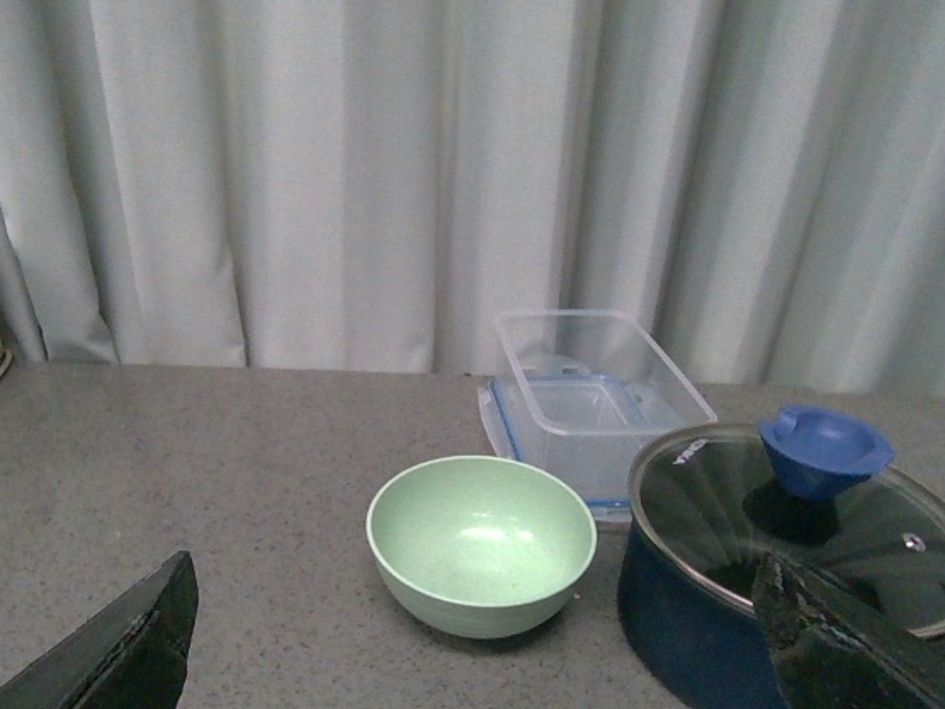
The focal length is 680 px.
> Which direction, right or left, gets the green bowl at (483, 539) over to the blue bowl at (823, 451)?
right
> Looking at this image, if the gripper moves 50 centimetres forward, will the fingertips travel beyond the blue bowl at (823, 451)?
yes
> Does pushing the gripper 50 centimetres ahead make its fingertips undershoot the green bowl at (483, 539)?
no
